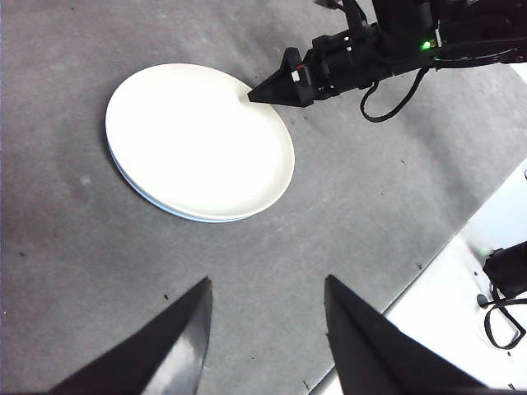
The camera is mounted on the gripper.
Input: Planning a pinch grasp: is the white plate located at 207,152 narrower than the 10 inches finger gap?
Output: yes
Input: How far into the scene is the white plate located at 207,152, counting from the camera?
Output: Around 418 millimeters.
